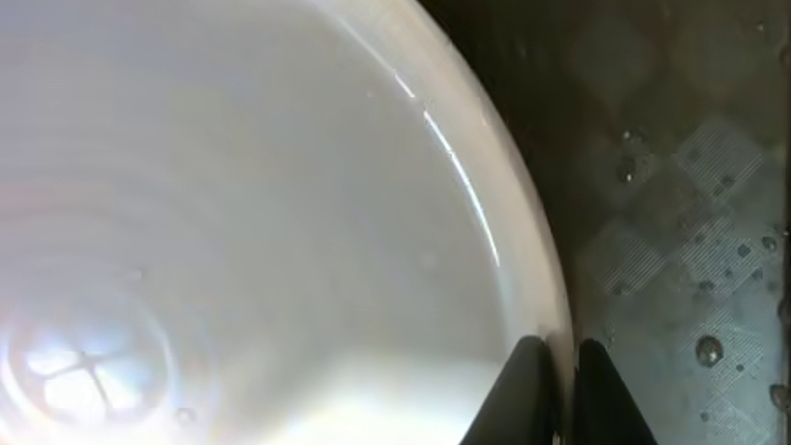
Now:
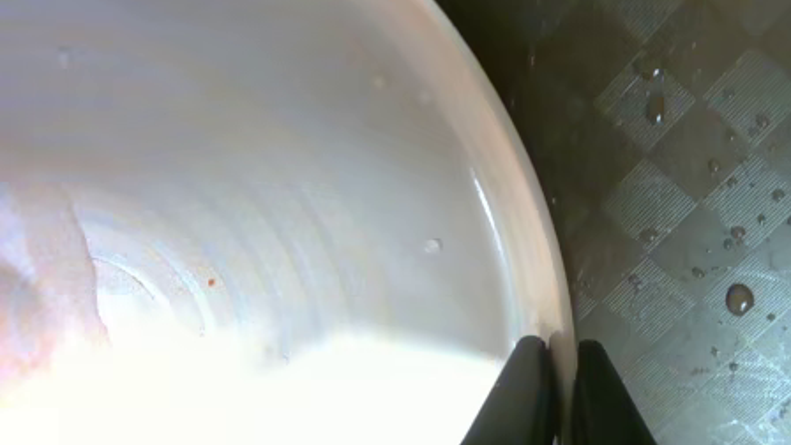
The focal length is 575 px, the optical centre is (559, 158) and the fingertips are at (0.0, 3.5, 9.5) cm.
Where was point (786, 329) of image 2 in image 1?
[755, 379]
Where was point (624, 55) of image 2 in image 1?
[595, 119]
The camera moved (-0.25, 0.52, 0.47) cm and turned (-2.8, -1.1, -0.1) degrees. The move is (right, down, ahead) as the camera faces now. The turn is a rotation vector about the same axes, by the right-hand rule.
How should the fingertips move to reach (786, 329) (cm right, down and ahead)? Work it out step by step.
Match in image 1: (755, 379)
Lens distortion: small
With the camera's turn undone = (755, 379) rotated by (2.8, 1.1, 0.1) degrees = (764, 349)
Disparity in x = 764 - 786 = -22 px
Pixels from centre = 764 - 559 = 205 px
Depth = (focal length · move right - pixels from centre · move ahead) / disparity = (575 · (-0.25) - 205 · 0.47) / (-22) = (-143.75 - 96.35) / (-22) = -240.1 / (-22) = 10.9 cm
Right of the camera = (x - centre x) · depth / focal length = (786 - 559) · 10.9 / 575 = 4.3 cm
Down from the camera = (y - centre y) · depth / focal length = (329 - 158) · 10.9 / 575 = 3.2 cm
Offset = (right, down, depth) - fingertips = (4.3, 3.2, 10.9) - (0.0, 3.5, 9.5) = (4.3, -0.3, 1.4) cm
Between the fingers? maybe
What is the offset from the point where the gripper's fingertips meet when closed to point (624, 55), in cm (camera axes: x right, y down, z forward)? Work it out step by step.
Match in image 1: (595, 119)
Lens distortion: small
With the camera's turn undone = (595, 119) rotated by (2.8, 1.1, 0.1) degrees = (606, 91)
Disparity in y = 91 - 55 = 36 px
Pixels from centre = 91 - 158 = -67 px
Depth = (focal length · move down - pixels from centre · move ahead) / disparity = (575 · 0.52 - (-67) · 0.47) / 36 = (299 - (-31.49)) / 36 = 330.49 / 36 = 9.2 cm
Right of the camera = (x - centre x) · depth / focal length = (624 - 559) · 9.2 / 575 = 1.0 cm
Down from the camera = (y - centre y) · depth / focal length = (55 - 158) · 9.2 / 575 = -1.6 cm
Offset = (right, down, depth) - fingertips = (1.0, -1.6, 9.2) - (0.0, 3.5, 9.5) = (1.0, -5.1, -0.3) cm
Between the fingers? no
